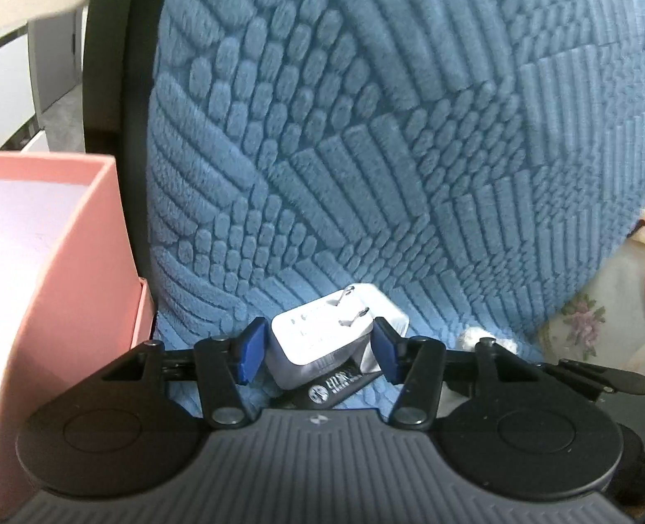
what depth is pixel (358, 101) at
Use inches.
4.3
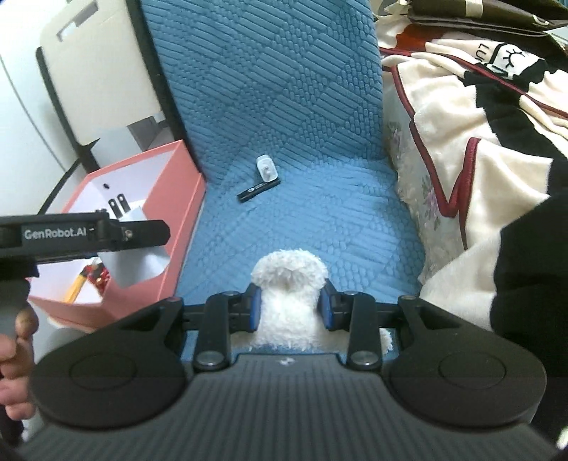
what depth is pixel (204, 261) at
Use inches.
15.7
